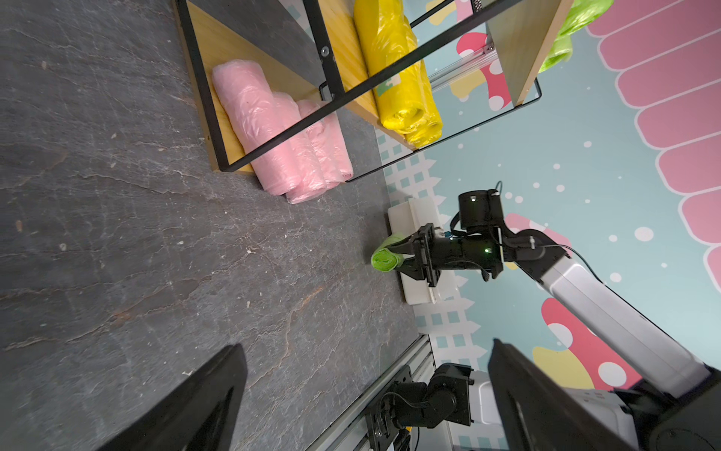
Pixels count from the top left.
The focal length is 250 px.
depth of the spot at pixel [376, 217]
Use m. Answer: 0.663 m
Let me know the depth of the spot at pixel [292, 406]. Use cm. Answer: 28.5 cm
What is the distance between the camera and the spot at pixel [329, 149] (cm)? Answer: 40.6 cm
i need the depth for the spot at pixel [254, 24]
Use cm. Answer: 41.9 cm
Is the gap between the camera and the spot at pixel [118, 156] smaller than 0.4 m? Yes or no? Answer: yes
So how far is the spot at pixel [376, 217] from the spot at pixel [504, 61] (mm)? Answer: 401 mm
